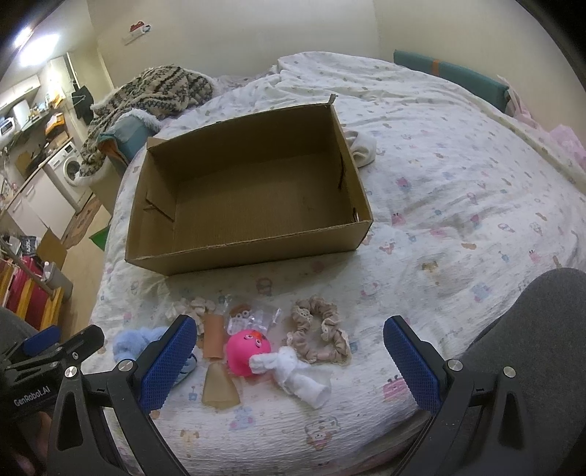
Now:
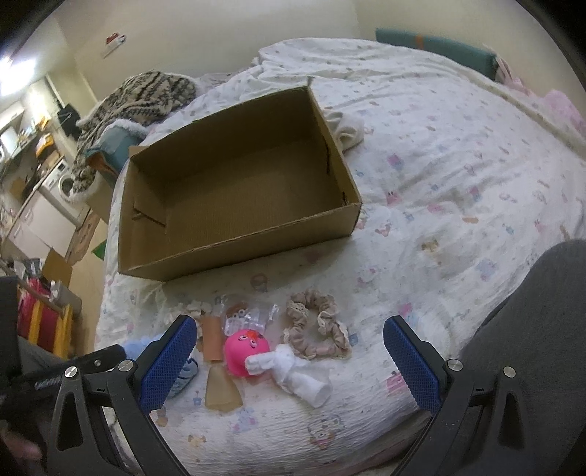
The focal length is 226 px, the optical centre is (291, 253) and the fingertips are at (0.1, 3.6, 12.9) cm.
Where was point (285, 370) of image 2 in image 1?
[287, 371]
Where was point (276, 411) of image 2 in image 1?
[275, 411]
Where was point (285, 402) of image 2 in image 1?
[284, 402]
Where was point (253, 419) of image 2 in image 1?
[251, 417]
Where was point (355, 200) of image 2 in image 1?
[367, 217]
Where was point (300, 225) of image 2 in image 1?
[311, 236]
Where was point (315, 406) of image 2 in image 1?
[315, 407]
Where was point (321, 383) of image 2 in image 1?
[321, 385]
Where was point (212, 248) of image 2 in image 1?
[222, 248]
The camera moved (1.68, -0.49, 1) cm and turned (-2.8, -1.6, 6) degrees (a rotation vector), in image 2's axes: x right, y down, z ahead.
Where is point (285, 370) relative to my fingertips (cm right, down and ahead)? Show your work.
Same point in image 1: (287, 371)
Lens distortion: too large to triangulate
Depth by eye ≈ 16.6 cm
Right of the camera ≈ -0.5 cm
Down from the camera ≈ 9.4 cm
From the fingertips = (right, down, depth) - fingertips = (-0.5, 9.4, 16.6) - (0.1, 3.6, 12.9) = (-0.6, 5.8, 3.7) cm
Between the fingers? no
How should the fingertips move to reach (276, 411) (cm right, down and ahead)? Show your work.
Same point in image 1: (275, 411)
Lens distortion: too large to triangulate
Depth by eye ≈ 15.7 cm
Right of the camera ≈ -1.2 cm
Down from the camera ≈ 13.3 cm
From the fingertips = (right, down, depth) - fingertips = (-1.2, 13.3, 15.7) - (0.1, 3.6, 12.9) = (-1.3, 9.7, 2.8) cm
Between the fingers? no
